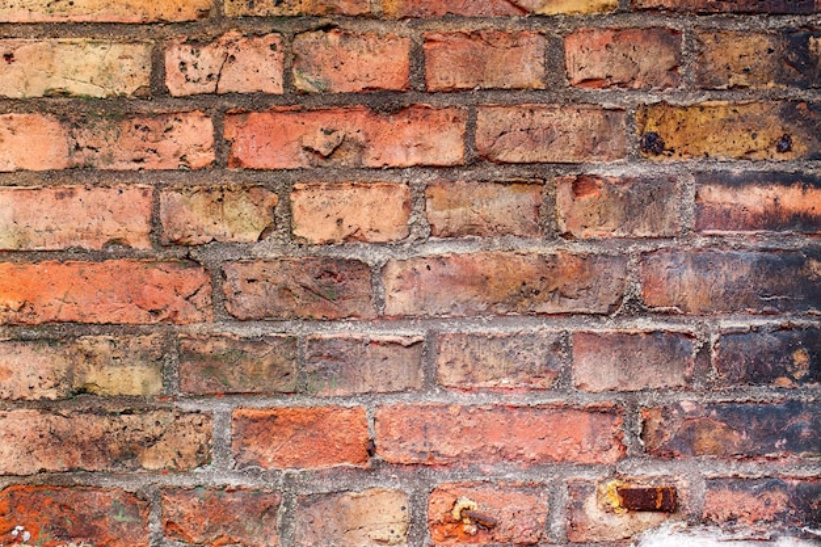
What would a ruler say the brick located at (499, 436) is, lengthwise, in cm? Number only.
22

